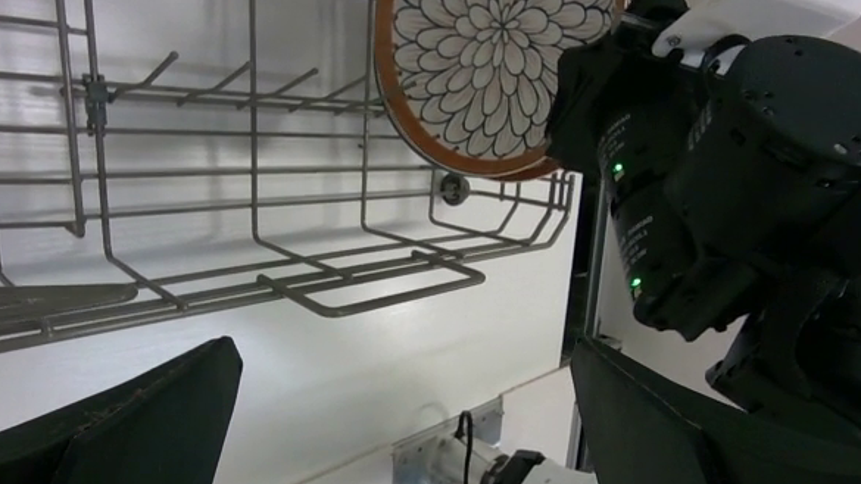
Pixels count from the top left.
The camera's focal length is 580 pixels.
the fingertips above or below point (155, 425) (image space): Above.
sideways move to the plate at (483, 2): 0.050 meters right.
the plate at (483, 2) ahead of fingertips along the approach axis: 0.339 meters.
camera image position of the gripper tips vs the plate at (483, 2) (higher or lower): Lower.
